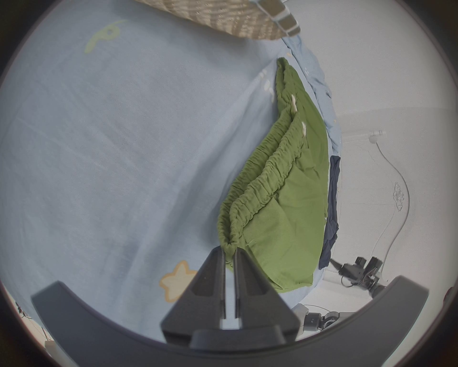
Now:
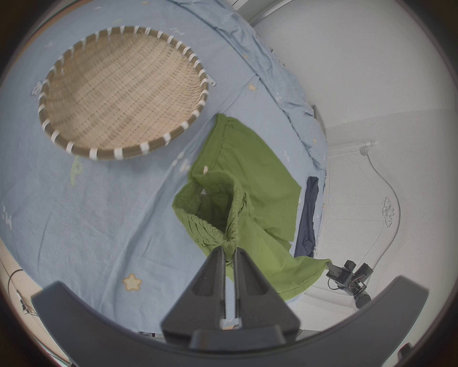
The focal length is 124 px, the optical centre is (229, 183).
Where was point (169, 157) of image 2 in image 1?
[250, 70]
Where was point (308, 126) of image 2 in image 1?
[330, 106]
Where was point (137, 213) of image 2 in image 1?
[212, 120]
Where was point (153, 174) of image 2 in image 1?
[235, 77]
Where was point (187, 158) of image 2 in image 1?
[269, 80]
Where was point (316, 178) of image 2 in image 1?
[338, 158]
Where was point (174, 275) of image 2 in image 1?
hidden
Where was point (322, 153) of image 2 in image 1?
[339, 136]
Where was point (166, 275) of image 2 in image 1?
hidden
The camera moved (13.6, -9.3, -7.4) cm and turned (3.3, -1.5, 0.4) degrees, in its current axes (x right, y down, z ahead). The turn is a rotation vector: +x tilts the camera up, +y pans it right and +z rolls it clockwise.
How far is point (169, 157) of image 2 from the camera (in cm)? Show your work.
Same point in image 1: (250, 70)
Lens distortion: too large to triangulate
Estimated depth ≈ 20.6 cm
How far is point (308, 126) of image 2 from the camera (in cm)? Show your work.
Same point in image 1: (330, 106)
Lens distortion: too large to triangulate
Estimated depth ≈ 60.5 cm
